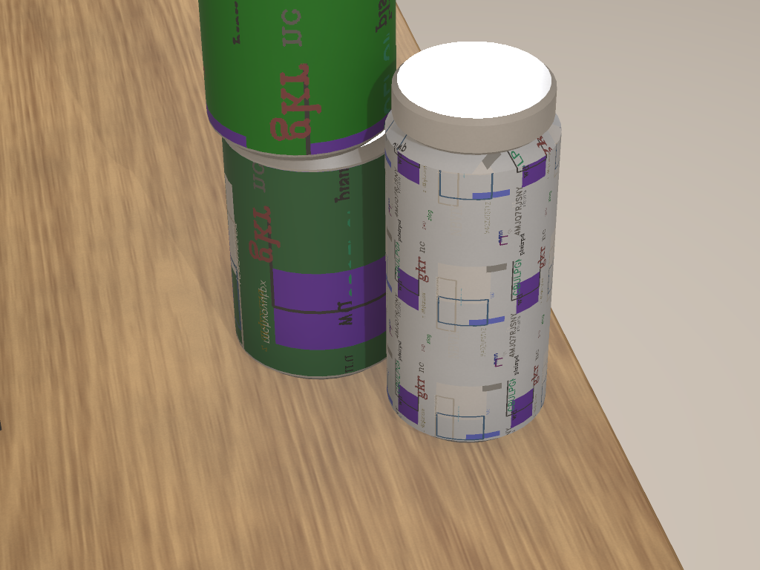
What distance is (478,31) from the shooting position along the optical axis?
102.38 inches

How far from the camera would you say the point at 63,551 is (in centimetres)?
66.0

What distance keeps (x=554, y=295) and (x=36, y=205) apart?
4.220ft

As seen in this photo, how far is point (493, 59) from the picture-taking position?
2.133 feet

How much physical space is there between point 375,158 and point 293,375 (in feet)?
0.352

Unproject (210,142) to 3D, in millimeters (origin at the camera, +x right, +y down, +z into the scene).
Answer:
(-85, -72, 892)

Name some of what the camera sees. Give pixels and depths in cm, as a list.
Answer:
- can (309,260): 69.9 cm

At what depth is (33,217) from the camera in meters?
0.839

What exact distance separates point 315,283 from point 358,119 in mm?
76

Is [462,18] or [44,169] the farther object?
[462,18]

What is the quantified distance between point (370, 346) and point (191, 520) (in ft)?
0.363

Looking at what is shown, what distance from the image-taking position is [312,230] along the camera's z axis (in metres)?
0.690

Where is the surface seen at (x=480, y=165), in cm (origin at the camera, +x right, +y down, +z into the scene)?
(3.5, -4.2, 62.5)

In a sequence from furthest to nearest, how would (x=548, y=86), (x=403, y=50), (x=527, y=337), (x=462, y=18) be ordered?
(x=462, y=18) → (x=403, y=50) → (x=527, y=337) → (x=548, y=86)

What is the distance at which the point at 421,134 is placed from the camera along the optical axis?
0.627 m

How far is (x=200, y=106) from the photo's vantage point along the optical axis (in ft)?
3.020

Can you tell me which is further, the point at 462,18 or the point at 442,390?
the point at 462,18

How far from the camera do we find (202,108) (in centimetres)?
91.9
